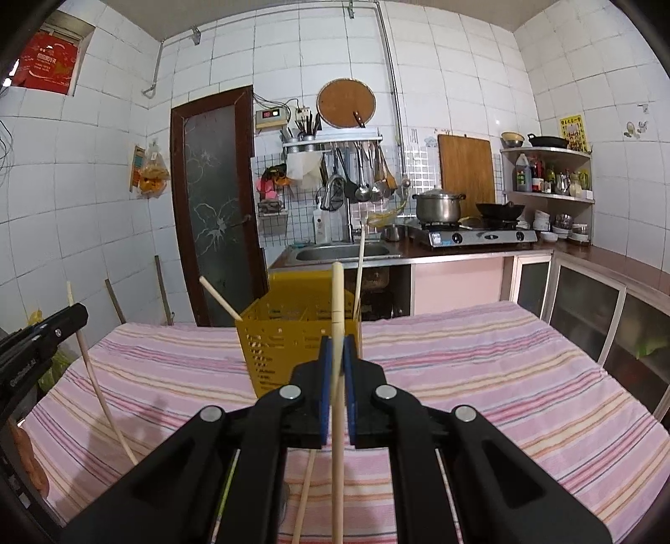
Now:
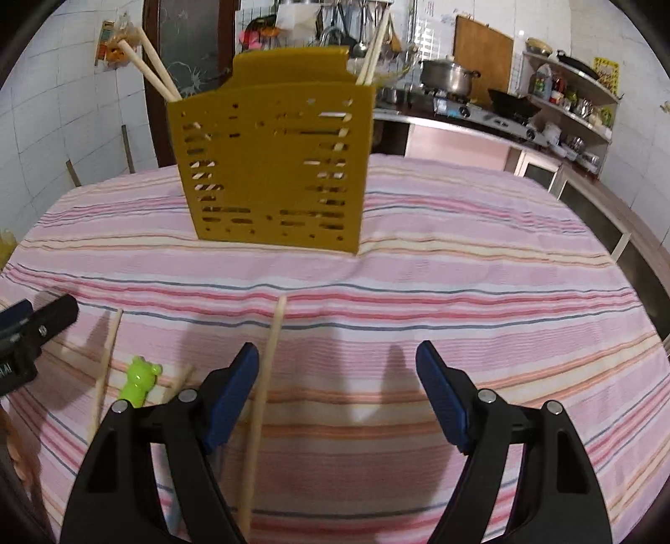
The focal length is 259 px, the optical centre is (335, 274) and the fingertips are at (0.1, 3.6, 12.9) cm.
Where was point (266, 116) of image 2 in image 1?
[299, 338]
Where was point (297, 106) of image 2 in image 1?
[316, 334]
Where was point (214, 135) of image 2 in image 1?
[267, 344]
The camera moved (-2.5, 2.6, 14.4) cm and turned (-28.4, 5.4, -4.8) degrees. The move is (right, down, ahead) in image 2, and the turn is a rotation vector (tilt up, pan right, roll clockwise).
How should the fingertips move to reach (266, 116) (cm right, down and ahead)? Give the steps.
In image 1: (299, 338)
Lens distortion: too large to triangulate
Depth ~ 14.0 cm
Right of the camera ~ -4.4 cm
Down from the camera ~ -10.2 cm
Offset = (right, down, depth) - fingertips = (-4.4, -10.2, 14.0) - (0.1, 3.6, 12.9) = (-4.5, -13.8, 1.1) cm
Would closing now pinch that exact spot? no
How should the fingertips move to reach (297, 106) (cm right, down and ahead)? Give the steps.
In image 1: (316, 334)
Lens distortion: too large to triangulate
Depth ~ 13.5 cm
Right of the camera ~ -2.4 cm
Down from the camera ~ -10.5 cm
Offset = (right, down, depth) - fingertips = (-2.4, -10.5, 13.5) - (0.1, 3.6, 12.9) = (-2.5, -14.1, 0.6) cm
Would closing now pinch that exact spot? no
